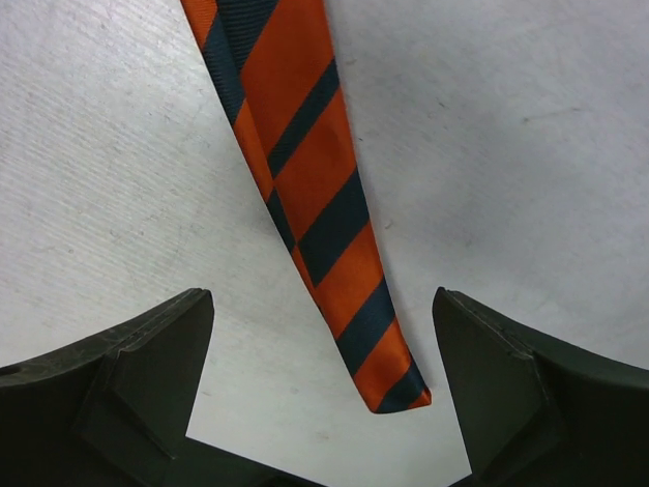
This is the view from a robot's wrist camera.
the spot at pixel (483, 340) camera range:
10 cm
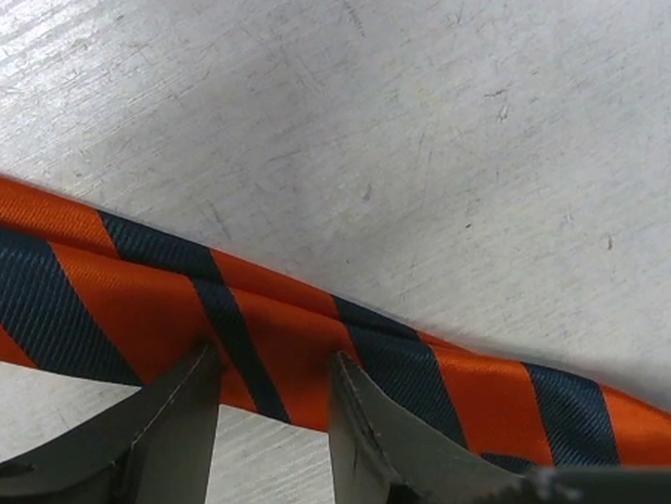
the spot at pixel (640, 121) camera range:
15 cm
